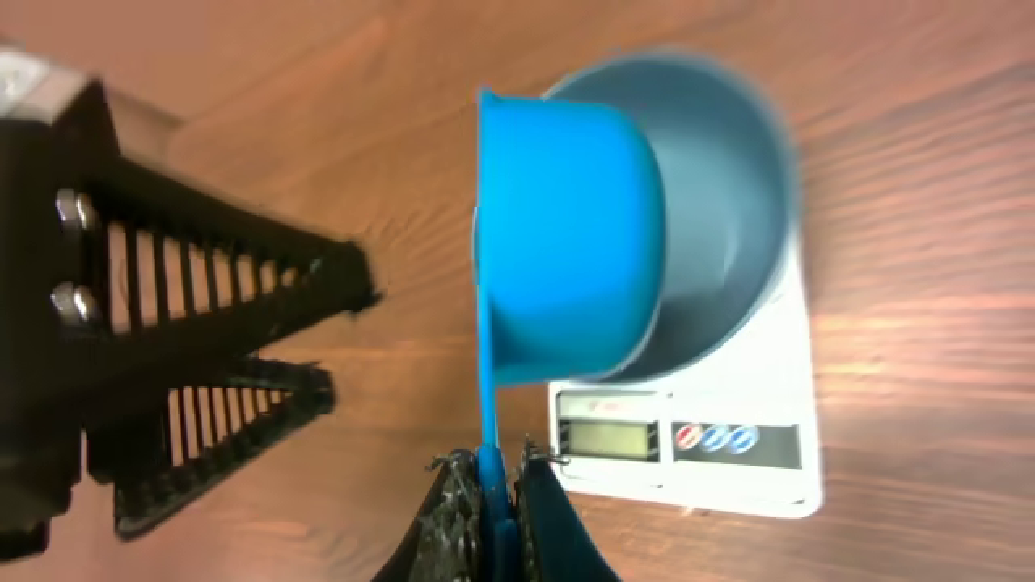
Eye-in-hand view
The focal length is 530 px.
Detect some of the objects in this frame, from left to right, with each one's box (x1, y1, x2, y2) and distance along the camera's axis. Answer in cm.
- gray bowl: [545, 53, 799, 383]; 28.8 cm
- white digital kitchen scale: [550, 251, 823, 517]; 28.6 cm

